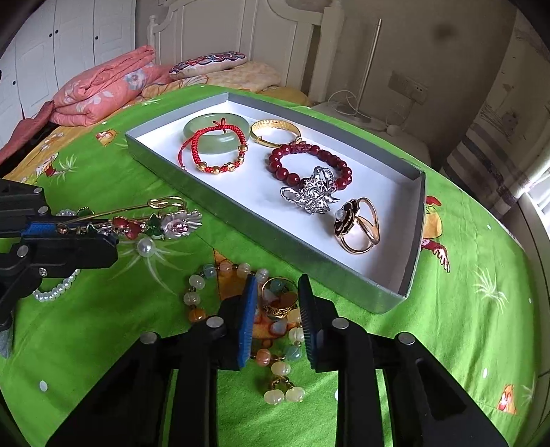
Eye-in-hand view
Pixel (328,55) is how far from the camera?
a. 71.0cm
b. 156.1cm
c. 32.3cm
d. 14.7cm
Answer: a
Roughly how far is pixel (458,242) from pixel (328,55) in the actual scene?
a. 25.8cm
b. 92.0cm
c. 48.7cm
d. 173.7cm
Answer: b
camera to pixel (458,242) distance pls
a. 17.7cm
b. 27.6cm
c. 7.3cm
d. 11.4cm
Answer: a
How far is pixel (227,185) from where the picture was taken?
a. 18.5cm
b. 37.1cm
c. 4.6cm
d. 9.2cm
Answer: a
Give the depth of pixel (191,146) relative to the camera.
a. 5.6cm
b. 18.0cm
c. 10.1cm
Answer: b
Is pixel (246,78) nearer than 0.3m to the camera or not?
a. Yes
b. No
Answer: b
